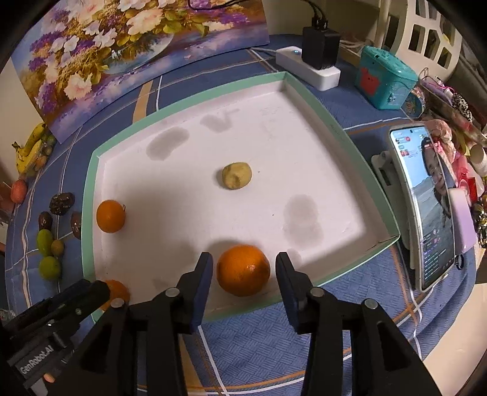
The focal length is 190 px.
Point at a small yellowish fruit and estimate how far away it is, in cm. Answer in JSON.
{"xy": [236, 176], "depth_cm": 15.2}
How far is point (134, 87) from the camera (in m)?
0.290
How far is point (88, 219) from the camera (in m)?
0.164
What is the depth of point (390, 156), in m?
0.147
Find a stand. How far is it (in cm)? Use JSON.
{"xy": [401, 203], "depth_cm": 14.1}
